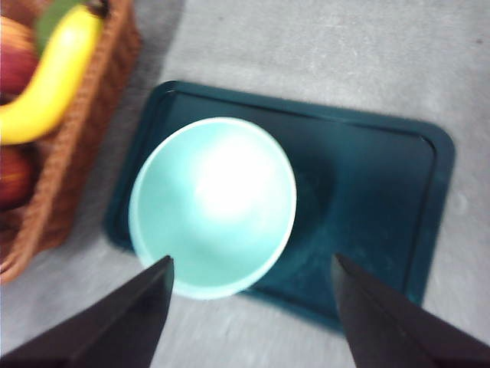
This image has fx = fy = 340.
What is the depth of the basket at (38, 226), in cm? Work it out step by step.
True size ≈ 25.0 cm
Edge pixels: (6, 281), (134, 18)
Apparent size = √((134 - 6)² + (281 - 18)²) = 292 px
Distance from the camera = focal length · true size / apparent size = 340 · 25.0 / 292 = 29.1 cm
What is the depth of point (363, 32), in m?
0.29
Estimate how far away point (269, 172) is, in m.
0.26
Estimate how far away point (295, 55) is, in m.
0.30
